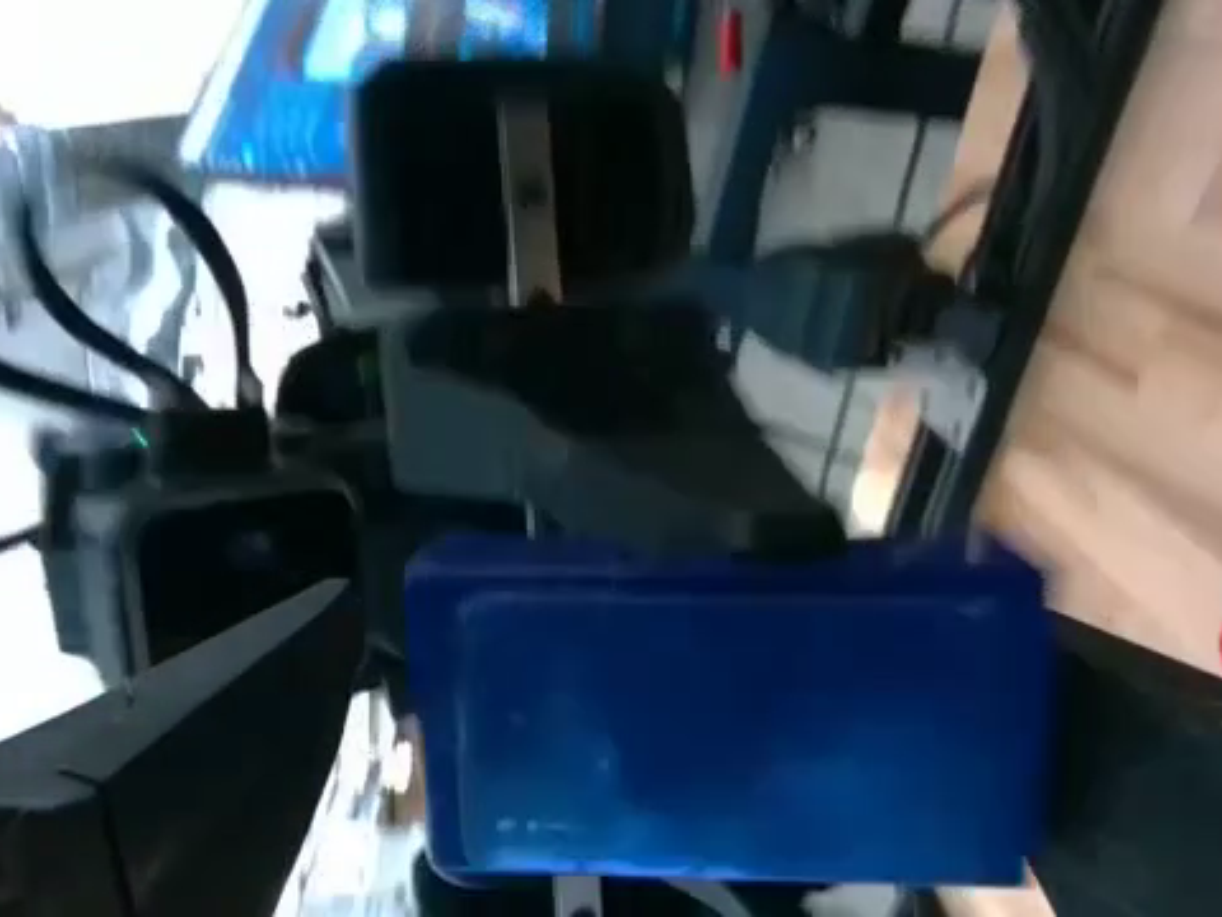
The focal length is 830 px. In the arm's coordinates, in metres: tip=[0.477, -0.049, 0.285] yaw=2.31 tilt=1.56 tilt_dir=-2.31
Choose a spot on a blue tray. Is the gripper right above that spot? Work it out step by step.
Blue tray: pixel (706, 717)
Spot straight below the gripper: right of the image
Gap right in the image ≈ 0.010 m, ignoring height (the point only appears left of the landing spot because of the viewpoint)
Gap up in the image ≈ -0.032 m
Image right, in the arm's axes = (cos(yaw), sin(yaw)) = (cos(2.31), sin(2.31)) = (-0.674, 0.739)
Image up, in the arm's axes = (-sin(yaw), cos(yaw)) = (-0.739, -0.674)
Move = gap right * image right + gap up * image up = 0.010 * (-0.674, 0.739) + (-0.032) * (-0.739, -0.674) = (0.017, 0.029) m
Goal = tip + move = (0.477, -0.049) + (0.017, 0.029) = (0.494, -0.020) m
Length of the move = sqrt(0.017^2 + 0.029^2) = 0.034 m
Lined up (within 0.02 m)? 0.034 >= 0.02, so no
